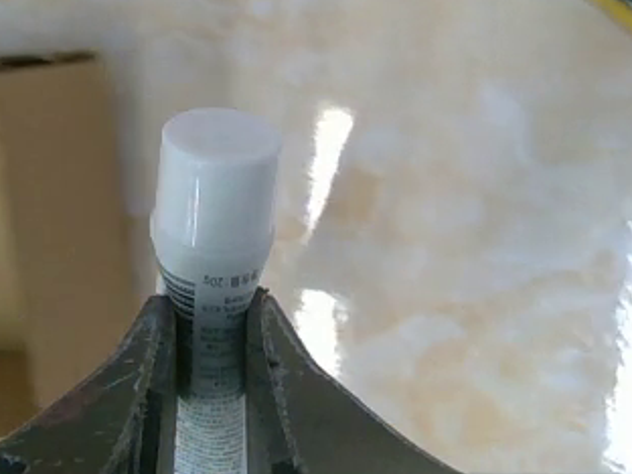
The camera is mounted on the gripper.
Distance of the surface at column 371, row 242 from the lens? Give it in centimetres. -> 26.1 cm
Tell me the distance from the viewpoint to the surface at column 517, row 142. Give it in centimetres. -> 24.8 cm
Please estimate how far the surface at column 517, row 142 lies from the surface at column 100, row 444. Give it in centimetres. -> 19.3 cm
